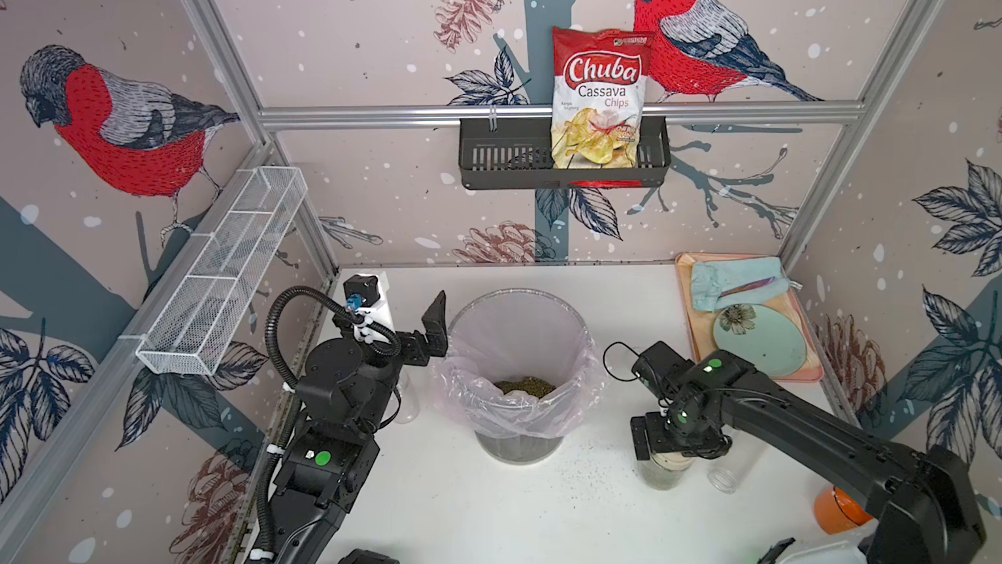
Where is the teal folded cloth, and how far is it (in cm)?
(719, 284), 118.7 cm
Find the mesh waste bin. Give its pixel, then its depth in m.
(516, 449), 0.847 m
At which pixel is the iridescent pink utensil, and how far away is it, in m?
(729, 292), 1.167 m
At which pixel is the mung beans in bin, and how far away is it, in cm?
(533, 386), 99.0 cm
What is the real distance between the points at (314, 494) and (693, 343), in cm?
83.5
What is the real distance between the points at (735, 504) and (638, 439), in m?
0.263
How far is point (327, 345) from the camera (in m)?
0.498
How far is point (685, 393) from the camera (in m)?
0.586
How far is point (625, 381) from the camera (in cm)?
74.1
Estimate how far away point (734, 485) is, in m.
0.848
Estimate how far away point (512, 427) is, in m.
0.719
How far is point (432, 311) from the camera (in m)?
0.614
